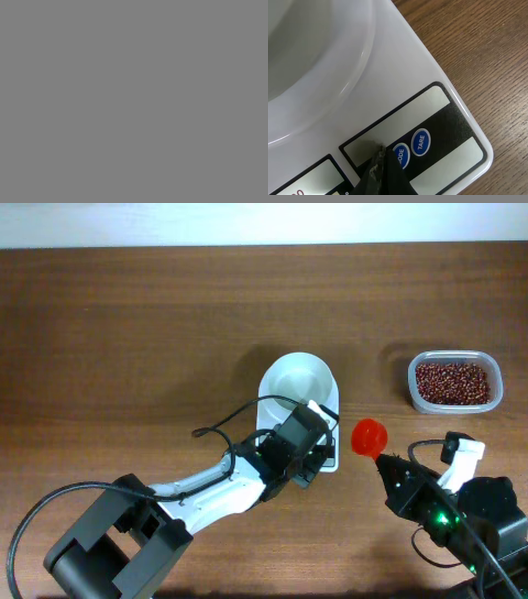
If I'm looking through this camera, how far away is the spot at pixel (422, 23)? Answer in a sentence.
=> Its depth is about 13.2cm.
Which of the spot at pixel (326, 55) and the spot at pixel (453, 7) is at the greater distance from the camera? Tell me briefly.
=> The spot at pixel (453, 7).
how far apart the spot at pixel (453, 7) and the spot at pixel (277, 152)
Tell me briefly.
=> ~15.2cm
